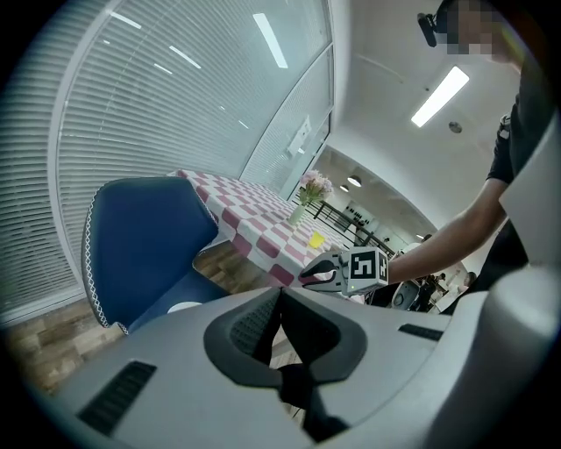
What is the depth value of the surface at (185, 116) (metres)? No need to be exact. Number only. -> 0.43
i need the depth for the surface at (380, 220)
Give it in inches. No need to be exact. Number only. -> 142
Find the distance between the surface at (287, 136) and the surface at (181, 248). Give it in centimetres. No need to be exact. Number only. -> 146
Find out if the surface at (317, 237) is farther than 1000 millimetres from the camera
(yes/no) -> no
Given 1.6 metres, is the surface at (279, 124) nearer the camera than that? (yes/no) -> yes
